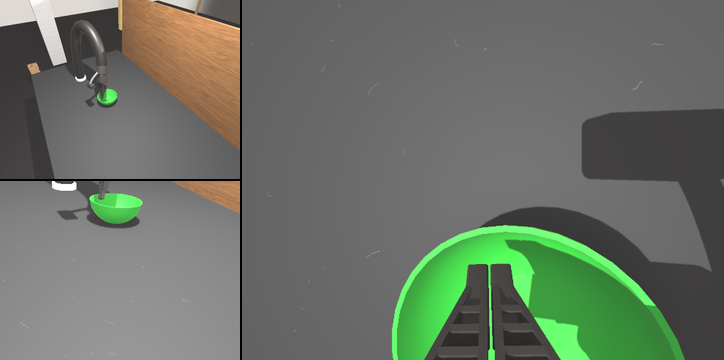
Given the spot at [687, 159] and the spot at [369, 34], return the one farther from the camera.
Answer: spot at [369, 34]
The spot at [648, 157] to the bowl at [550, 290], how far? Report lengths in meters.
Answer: 0.101
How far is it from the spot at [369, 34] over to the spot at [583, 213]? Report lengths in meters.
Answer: 0.215
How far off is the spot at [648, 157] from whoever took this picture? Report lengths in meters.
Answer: 0.147
